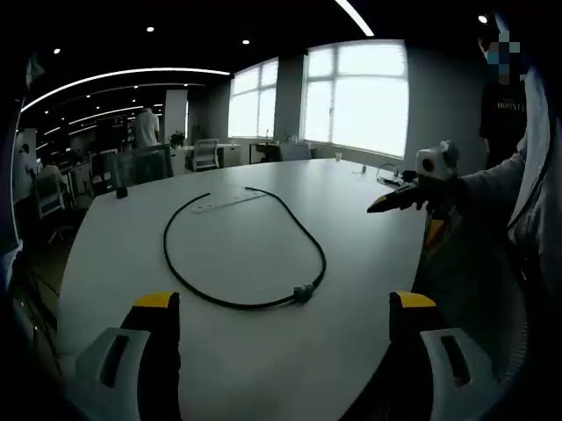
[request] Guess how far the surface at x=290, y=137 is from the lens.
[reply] approx. 323.1 centimetres
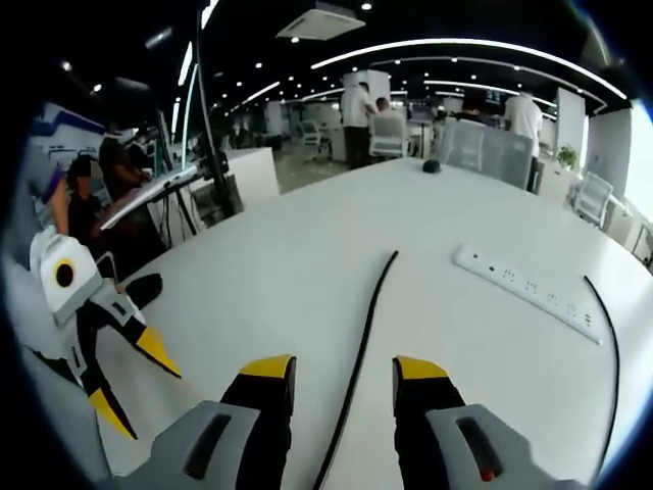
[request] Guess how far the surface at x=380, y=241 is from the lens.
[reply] approx. 34.2 centimetres
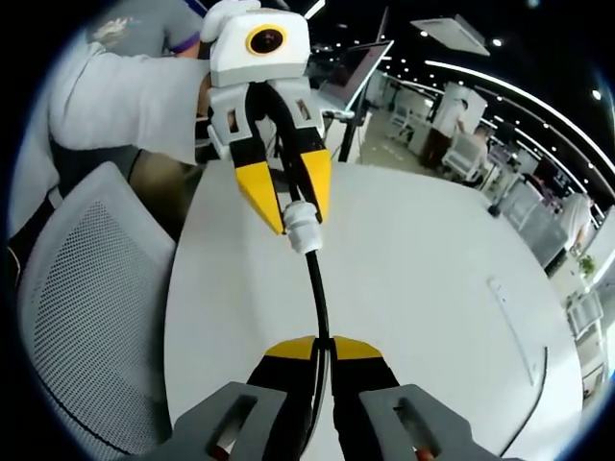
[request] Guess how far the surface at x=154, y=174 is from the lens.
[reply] approx. 37.7 centimetres
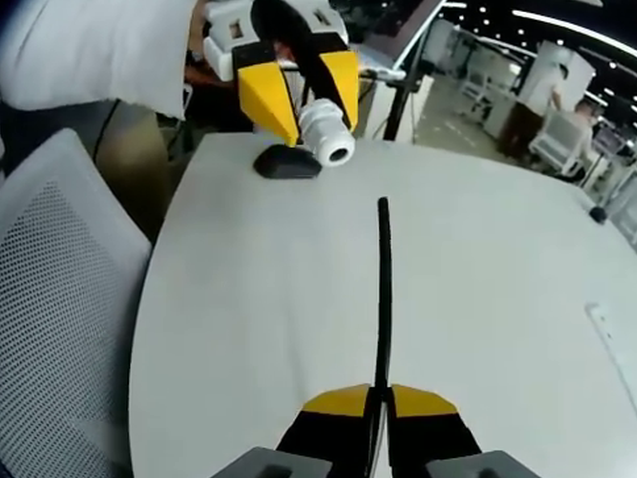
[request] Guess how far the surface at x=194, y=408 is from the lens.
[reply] approx. 16.9 centimetres
